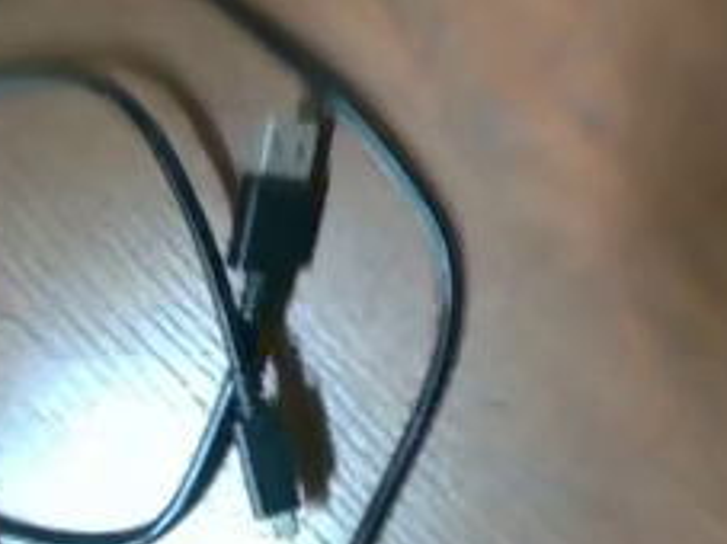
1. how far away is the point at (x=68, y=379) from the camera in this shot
The depth is 23.7 centimeters.
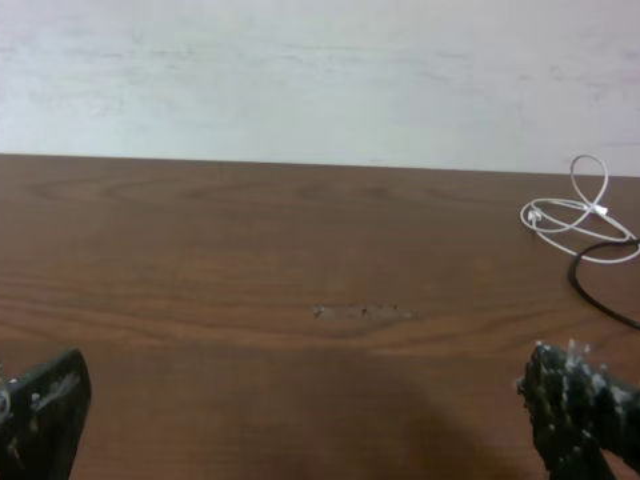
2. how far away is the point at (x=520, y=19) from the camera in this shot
The depth is 52.2 centimeters.
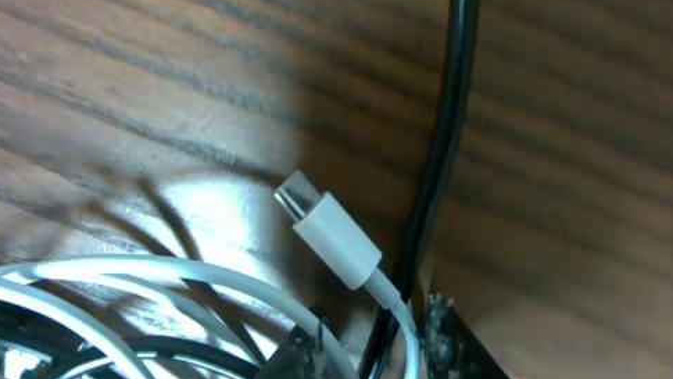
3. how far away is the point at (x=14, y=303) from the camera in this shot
The depth is 9.8 centimeters.
